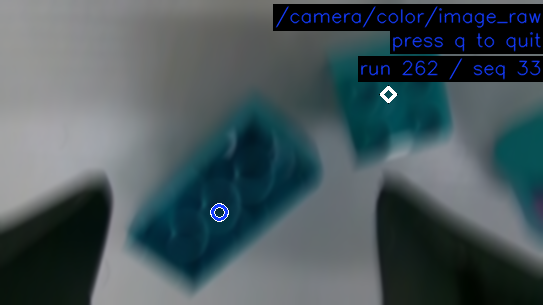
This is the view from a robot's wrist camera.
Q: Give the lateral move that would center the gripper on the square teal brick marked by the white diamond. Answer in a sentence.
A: I'd say 0.049 m right.
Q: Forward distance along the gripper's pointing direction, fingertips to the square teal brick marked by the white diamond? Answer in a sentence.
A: I'd say 0.027 m.
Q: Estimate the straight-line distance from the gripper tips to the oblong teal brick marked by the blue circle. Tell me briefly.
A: 0.018 m.
